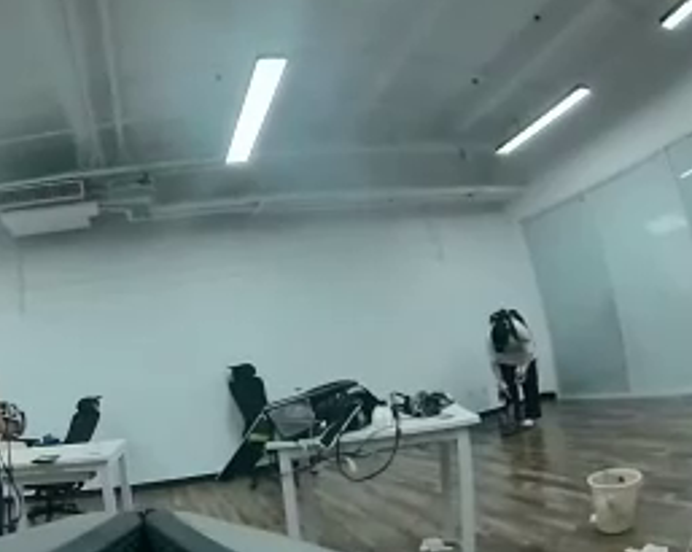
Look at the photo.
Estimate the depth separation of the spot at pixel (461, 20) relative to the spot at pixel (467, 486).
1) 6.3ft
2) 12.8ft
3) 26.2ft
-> 1) 6.3ft
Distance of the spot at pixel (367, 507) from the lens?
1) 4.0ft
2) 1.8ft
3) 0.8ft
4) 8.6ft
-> 4) 8.6ft
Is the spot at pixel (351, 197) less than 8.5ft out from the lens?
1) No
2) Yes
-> 1) No
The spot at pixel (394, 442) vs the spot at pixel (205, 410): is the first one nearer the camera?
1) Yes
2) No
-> 1) Yes
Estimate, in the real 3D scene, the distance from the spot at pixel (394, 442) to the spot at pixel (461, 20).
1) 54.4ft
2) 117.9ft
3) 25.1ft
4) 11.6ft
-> 4) 11.6ft
